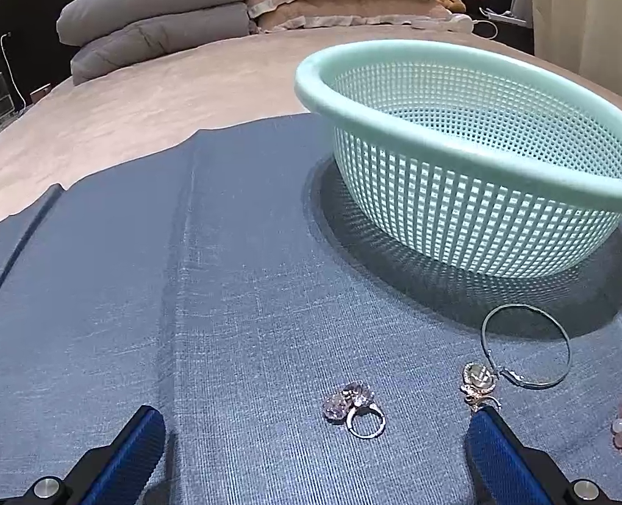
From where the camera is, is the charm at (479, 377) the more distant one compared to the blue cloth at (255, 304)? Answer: no
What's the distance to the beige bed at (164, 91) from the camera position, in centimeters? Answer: It's roughly 53.1 cm from the lens.
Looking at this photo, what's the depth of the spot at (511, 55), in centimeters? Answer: 73.9 cm, roughly.
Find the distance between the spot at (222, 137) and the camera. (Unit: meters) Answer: Close to 0.299 m.
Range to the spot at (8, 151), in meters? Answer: It's roughly 0.517 m from the lens.
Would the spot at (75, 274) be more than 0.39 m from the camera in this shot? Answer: no
